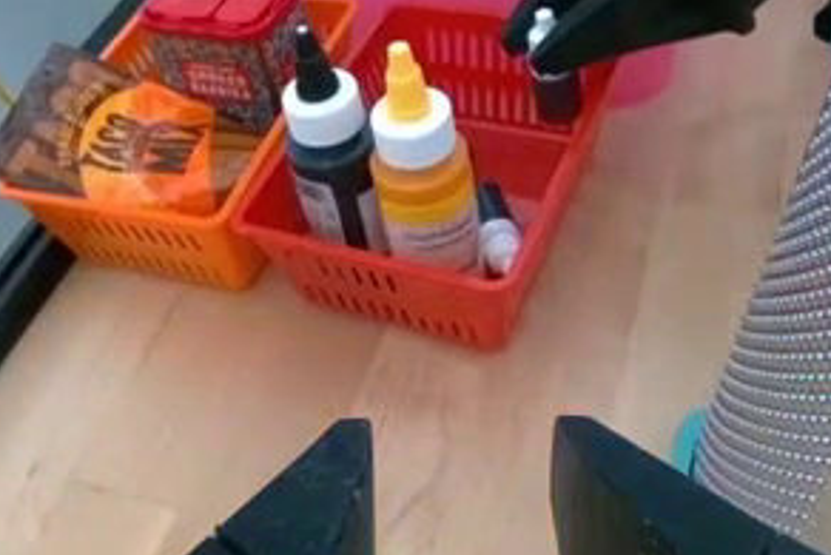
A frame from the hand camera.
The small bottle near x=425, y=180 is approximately 3.2 cm in width.
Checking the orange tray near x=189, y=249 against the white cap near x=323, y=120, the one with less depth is the white cap.
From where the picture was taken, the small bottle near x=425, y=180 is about 30.8 cm away.
